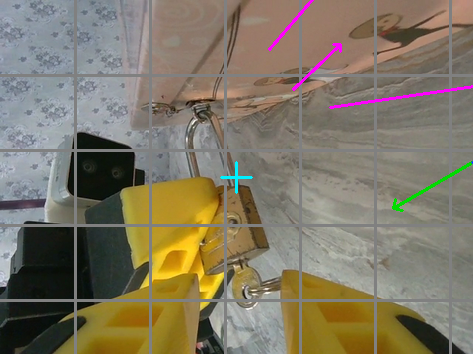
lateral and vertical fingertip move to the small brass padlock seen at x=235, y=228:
left by 0.2 centimetres, up by 1.0 centimetres
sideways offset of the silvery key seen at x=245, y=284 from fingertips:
right by 0.2 centimetres
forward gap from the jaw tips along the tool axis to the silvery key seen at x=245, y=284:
0.8 centimetres
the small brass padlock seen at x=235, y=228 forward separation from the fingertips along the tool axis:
1.8 centimetres
